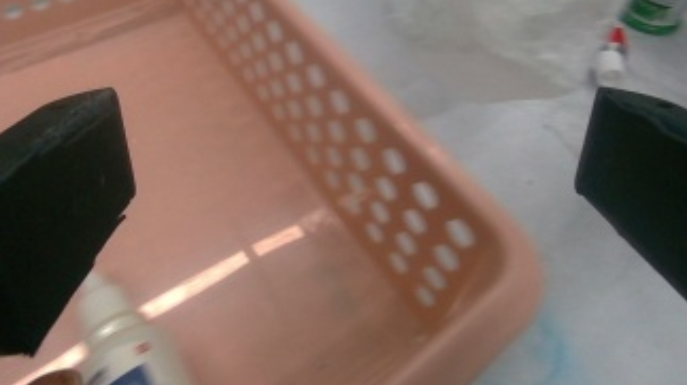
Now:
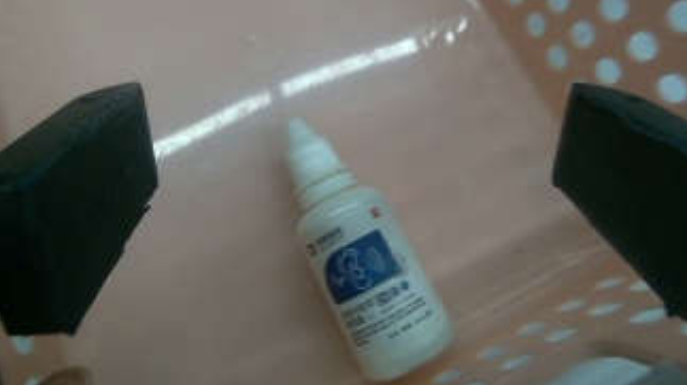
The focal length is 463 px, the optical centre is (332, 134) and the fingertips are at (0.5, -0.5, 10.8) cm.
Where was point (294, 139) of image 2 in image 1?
[87, 288]
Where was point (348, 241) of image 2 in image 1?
[113, 380]
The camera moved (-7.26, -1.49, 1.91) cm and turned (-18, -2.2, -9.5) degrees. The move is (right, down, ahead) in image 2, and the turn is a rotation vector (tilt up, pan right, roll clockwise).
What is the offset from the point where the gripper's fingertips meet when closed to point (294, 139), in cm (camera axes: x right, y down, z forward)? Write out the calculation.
Same point in image 1: (87, 288)
Lens distortion: small
Corrected for the turn = (87, 288) rotated by (18, 2.2, 9.5) degrees = (109, 98)
Disparity in x = 109 - 294 = -185 px
Pixels from centre = 109 - 332 = -223 px
Depth = (focal length * move right - pixels from centre * move ahead) / disparity = (463 * (-7.26) - (-223) * 1.91) / (-185) = (-3361.38 - (-425.93)) / (-185) = -2935.45 / (-185) = 15.9 cm
Right of the camera = (x - centre x) * depth / focal length = (294 - 332) * 15.9 / 463 = -1.3 cm
Down from the camera = (y - centre y) * depth / focal length = (139 - 134) * 15.9 / 463 = 0.2 cm
From the fingertips = (right, down, depth) - fingertips = (-1.3, 0.2, 15.9) - (0.5, -0.5, 10.8) = (-1.8, 0.7, 5.1) cm
Is that point where the fingertips would close? no
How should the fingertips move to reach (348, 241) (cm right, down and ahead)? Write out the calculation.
Same point in image 1: (113, 380)
Lens distortion: small
Corrected for the turn = (113, 380) rotated by (18, 2.2, 9.5) degrees = (131, 181)
Disparity in x = 131 - 348 = -217 px
Pixels from centre = 131 - 332 = -201 px
Depth = (focal length * move right - pixels from centre * move ahead) / disparity = (463 * (-7.26) - (-201) * 1.91) / (-217) = (-3361.38 - (-383.91)) / (-217) = -2977.47 / (-217) = 13.7 cm
Right of the camera = (x - centre x) * depth / focal length = (348 - 332) * 13.7 / 463 = 0.5 cm
Down from the camera = (y - centre y) * depth / focal length = (241 - 134) * 13.7 / 463 = 3.2 cm
From the fingertips = (right, down, depth) - fingertips = (0.5, 3.2, 13.7) - (0.5, -0.5, 10.8) = (0.0, 3.7, 2.9) cm
Is that point where the fingertips would close? no
